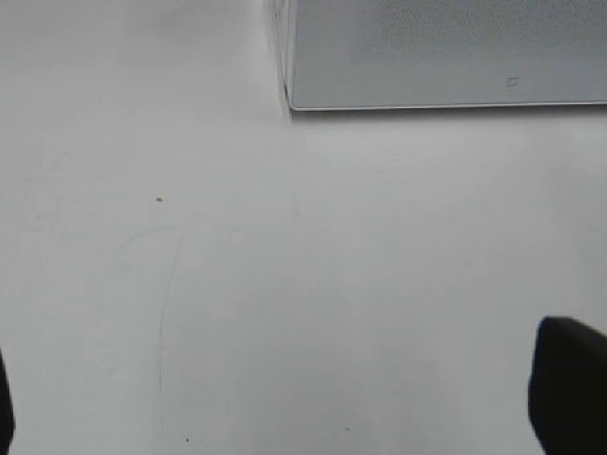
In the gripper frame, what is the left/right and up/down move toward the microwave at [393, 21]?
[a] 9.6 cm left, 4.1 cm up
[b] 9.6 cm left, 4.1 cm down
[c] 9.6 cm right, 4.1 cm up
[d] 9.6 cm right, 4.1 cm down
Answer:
[c] 9.6 cm right, 4.1 cm up
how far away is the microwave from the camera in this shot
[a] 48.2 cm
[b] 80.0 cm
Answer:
[a] 48.2 cm
